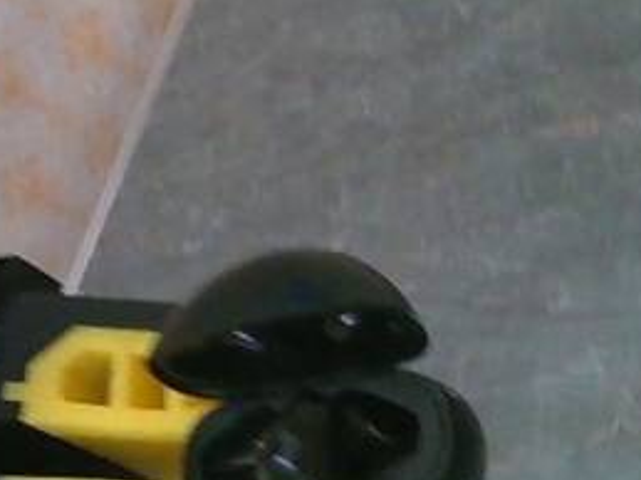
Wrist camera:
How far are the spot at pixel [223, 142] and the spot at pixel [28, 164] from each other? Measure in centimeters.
About 20.4 cm
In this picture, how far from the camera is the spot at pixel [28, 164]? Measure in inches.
About 32.1 in
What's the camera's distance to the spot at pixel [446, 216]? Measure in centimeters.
About 57.7 cm
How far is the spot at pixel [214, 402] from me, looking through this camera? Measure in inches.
About 6.8 in
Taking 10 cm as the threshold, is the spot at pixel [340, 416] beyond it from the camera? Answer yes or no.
Yes
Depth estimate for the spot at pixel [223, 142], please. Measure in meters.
About 0.723 m
